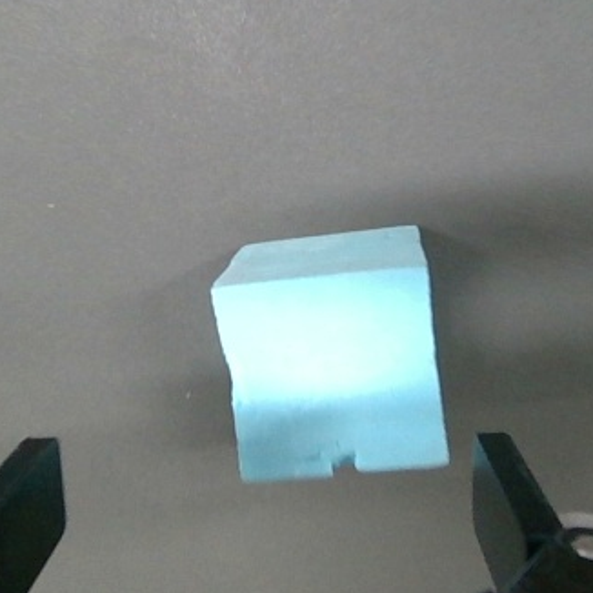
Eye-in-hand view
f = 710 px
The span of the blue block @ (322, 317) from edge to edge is 2.3 in.
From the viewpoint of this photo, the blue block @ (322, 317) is 7.7 in away.
